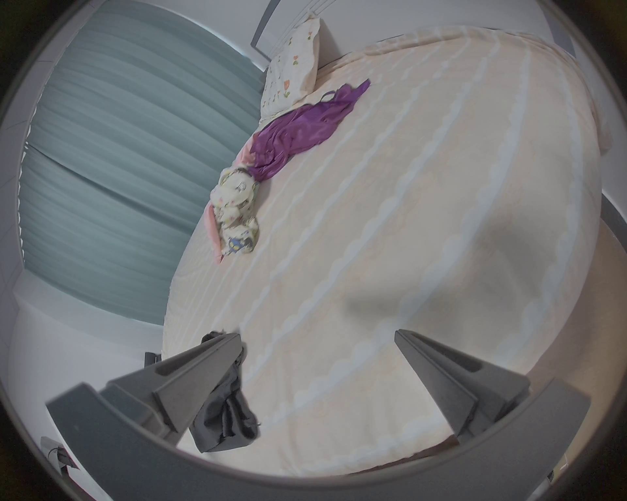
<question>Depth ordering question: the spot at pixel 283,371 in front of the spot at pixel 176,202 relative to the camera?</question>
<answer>Yes</answer>
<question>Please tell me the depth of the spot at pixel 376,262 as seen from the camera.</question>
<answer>Approx. 0.149 m</answer>
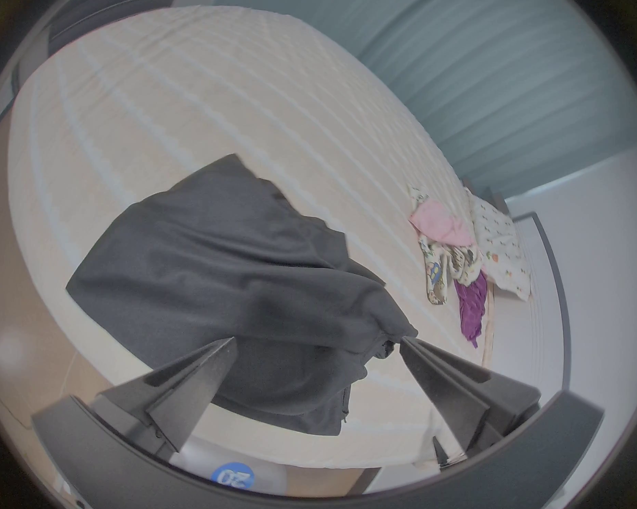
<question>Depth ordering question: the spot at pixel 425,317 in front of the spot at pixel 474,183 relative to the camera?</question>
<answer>Yes</answer>
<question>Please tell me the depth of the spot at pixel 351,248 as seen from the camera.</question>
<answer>Approx. 0.252 m</answer>
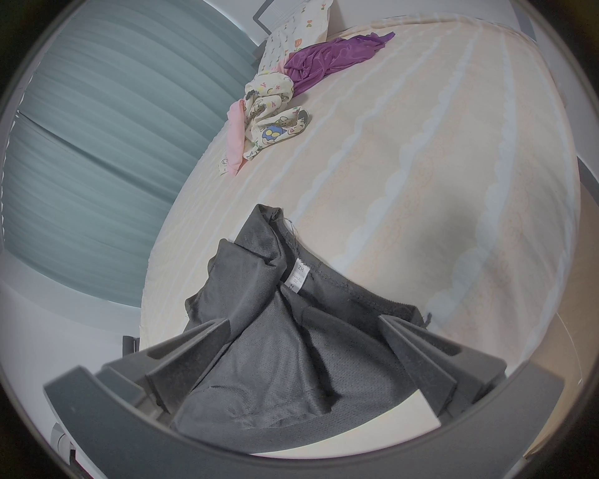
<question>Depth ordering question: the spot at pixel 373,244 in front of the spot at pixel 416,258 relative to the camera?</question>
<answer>No</answer>
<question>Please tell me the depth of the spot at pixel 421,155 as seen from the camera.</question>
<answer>Approx. 0.109 m</answer>
